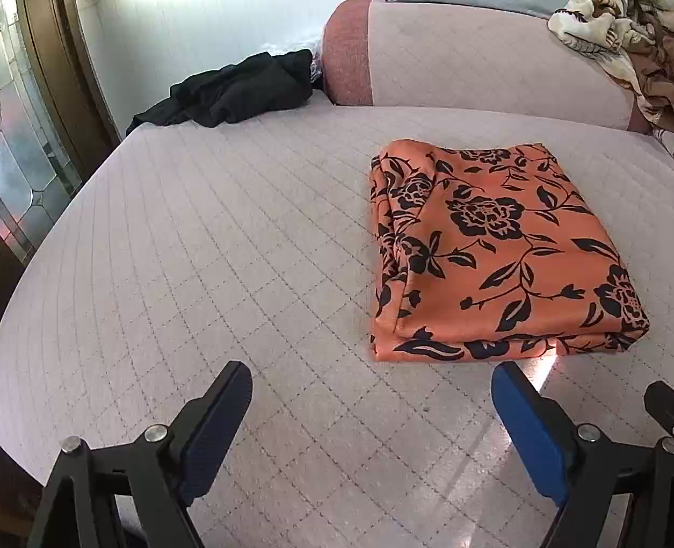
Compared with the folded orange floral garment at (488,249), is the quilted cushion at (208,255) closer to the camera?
no

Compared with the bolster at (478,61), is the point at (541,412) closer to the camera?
yes

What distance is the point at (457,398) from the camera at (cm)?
Its depth is about 20.9 centimeters.

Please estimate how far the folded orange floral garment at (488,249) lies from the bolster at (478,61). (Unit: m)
About 0.593 meters.

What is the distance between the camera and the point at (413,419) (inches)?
Estimated at 8.1 inches.

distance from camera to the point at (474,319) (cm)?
It's roughly 20.1 centimeters from the lens.

